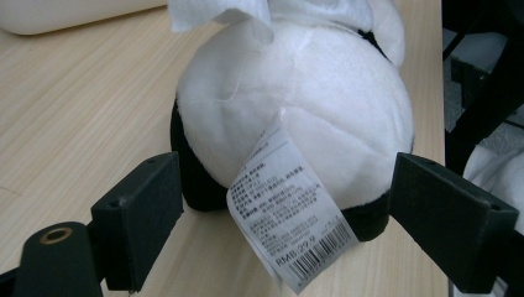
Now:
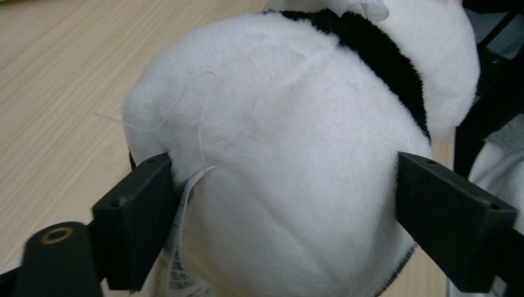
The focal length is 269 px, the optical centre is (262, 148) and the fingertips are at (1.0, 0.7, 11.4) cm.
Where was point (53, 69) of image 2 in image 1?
[93, 86]
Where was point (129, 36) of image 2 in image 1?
[156, 58]
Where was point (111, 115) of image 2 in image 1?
[145, 123]
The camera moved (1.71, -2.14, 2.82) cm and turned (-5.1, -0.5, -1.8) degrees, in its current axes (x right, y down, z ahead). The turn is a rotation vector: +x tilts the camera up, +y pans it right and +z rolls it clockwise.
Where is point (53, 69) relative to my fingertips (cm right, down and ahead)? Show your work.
Same point in image 1: (93, 86)
Lens distortion: small
Corrected for the turn = (93, 86) rotated by (5.1, 0.5, 1.8) degrees = (94, 55)
Shift in x = 94 − 53 = 41 px
Pixels from centre = 94 − 262 = -168 px
Depth = (focal length × move right − pixels from centre × move ahead) ÷ shift = (269 × 1.71 − (-168) × 2.82) ÷ 41 = (459.99 − (-473.76)) ÷ 41 = 933.75 ÷ 41 = 22.8 cm
Right of the camera ≈ -17.9 cm
Down from the camera ≈ -6.8 cm
Offset = (right, down, depth) − fingertips = (-17.9, -6.8, 22.8) − (1.0, 0.7, 11.4) = (-18.9, -7.5, 11.4) cm
If I closed now, would that point be between the fingertips? no
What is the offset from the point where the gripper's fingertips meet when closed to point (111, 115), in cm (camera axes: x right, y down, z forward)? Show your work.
Same point in image 1: (145, 123)
Lens distortion: small
Corrected for the turn = (145, 123) rotated by (5.1, 0.5, 1.8) degrees = (148, 95)
Shift in x = 148 − 111 = 37 px
Pixels from centre = 148 − 262 = -114 px
Depth = (focal length × move right − pixels from centre × move ahead) ÷ shift = (269 × 1.71 − (-114) × 2.82) ÷ 37 = (459.99 − (-321.48)) ÷ 37 = 781.47 ÷ 37 = 21.1 cm
Right of the camera = (x − centre x) × depth ÷ focal length = (111 − 262) × 21.1 ÷ 269 = -11.8 cm
Down from the camera = (y − centre y) × depth ÷ focal length = (115 − 148) × 21.1 ÷ 269 = -2.6 cm
Offset = (right, down, depth) − fingertips = (-11.8, -2.6, 21.1) − (1.0, 0.7, 11.4) = (-12.8, -3.3, 9.7) cm
If I closed now, would that point be between the fingertips? no
